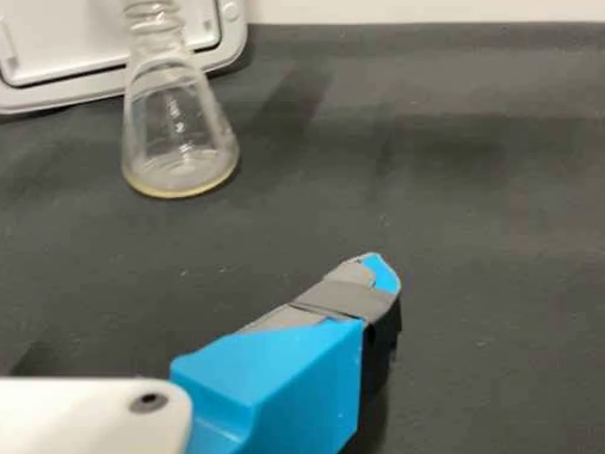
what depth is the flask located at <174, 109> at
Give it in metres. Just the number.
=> 0.343
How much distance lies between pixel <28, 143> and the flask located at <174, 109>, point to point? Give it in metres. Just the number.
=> 0.182
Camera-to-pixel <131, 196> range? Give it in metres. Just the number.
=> 0.368
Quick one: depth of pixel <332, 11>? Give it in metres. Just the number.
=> 0.683
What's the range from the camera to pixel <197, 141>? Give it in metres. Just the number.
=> 0.353
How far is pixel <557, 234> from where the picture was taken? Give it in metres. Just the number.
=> 0.303
